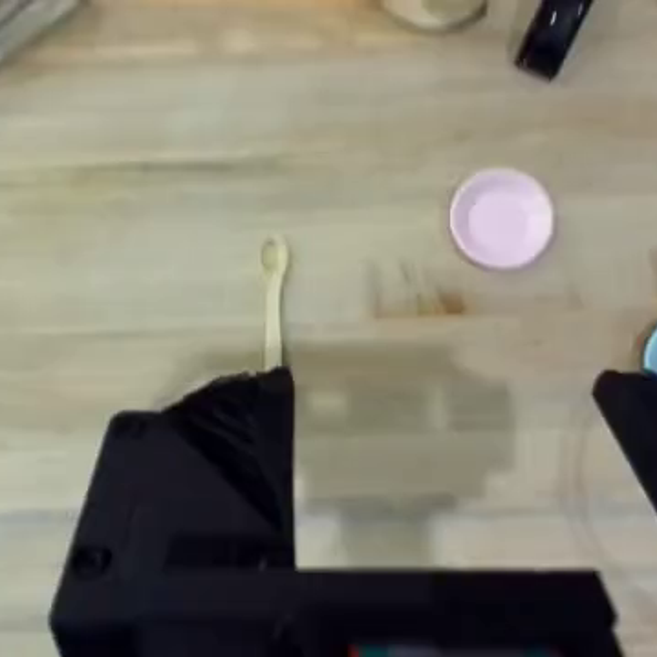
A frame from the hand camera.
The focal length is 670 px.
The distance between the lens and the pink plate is 52.1 centimeters.
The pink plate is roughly 8.0 centimeters across.
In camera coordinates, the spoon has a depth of 52.5 centimeters.
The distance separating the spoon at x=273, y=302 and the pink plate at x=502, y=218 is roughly 19.1 centimeters.
